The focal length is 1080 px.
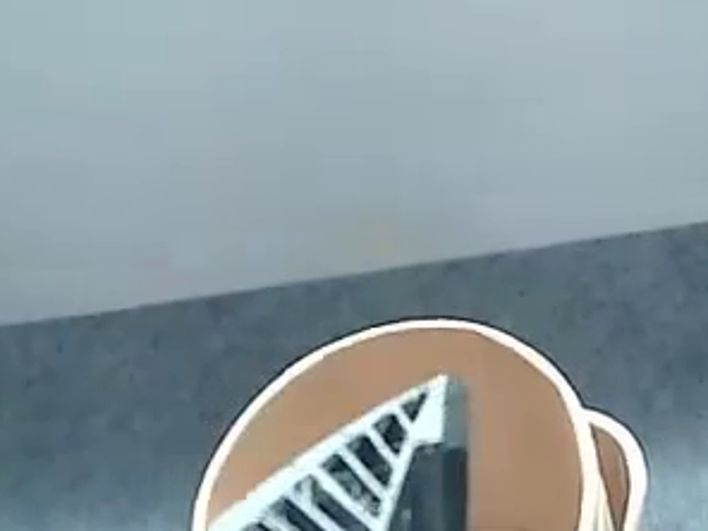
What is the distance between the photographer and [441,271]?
48.6cm

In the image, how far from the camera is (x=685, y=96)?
0.39 m

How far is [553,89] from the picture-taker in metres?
0.39

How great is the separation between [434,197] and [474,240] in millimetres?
33

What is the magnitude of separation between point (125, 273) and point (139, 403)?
0.06 metres

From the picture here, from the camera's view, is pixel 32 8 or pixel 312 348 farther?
pixel 312 348

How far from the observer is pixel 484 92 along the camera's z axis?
393 mm

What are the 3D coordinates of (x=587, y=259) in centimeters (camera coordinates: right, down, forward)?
(10.0, -0.2, 45.9)

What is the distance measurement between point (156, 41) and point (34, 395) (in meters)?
0.22

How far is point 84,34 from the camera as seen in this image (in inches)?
15.29

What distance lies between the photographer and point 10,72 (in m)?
0.41

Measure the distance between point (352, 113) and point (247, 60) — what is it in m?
0.04

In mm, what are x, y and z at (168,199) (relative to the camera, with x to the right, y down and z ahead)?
(-74, -27, 459)

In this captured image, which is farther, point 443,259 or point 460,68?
point 443,259

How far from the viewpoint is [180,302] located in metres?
0.52

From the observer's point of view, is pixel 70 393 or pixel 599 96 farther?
pixel 70 393

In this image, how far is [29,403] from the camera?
54.1 centimetres

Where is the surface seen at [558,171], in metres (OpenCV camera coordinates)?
(0.081, -0.038, 0.424)

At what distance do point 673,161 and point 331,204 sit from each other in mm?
142

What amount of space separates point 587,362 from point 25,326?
27.3 cm

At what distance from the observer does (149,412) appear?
0.51 m
